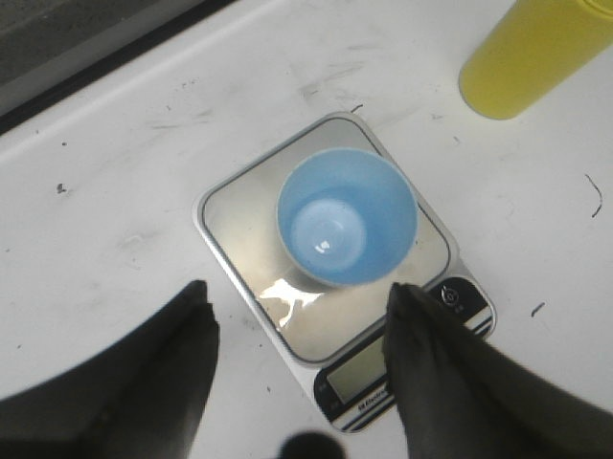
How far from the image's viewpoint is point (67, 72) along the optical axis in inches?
14.03

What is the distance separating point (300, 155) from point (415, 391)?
0.25 meters

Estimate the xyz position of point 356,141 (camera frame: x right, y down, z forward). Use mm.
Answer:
(36, -49, 339)

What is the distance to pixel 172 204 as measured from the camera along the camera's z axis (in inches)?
14.12

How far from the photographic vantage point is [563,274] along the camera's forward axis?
371mm

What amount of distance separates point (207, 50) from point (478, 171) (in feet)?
0.80

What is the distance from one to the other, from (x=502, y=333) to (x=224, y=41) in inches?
12.58

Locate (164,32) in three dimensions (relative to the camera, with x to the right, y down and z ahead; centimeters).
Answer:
(-11.7, -14.4, 38.6)

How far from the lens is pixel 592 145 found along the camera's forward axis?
0.40 metres

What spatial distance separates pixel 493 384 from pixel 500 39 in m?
0.31

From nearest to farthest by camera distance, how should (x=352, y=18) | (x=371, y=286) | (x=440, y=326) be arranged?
(x=440, y=326)
(x=371, y=286)
(x=352, y=18)

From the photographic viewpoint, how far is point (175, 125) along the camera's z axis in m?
0.37

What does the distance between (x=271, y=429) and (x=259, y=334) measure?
65 mm

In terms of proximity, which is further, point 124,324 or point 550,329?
point 550,329

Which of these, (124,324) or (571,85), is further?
(571,85)

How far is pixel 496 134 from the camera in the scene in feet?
1.29

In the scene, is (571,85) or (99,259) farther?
(571,85)

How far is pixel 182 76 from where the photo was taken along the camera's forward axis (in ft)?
1.25

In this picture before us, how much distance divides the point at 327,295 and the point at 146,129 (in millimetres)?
193

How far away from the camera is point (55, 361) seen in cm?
32.9

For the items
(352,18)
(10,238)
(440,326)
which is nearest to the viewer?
(440,326)

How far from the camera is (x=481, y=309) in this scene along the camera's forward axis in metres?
0.34

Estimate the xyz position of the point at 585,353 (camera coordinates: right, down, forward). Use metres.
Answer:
(0.211, 0.110, 0.359)
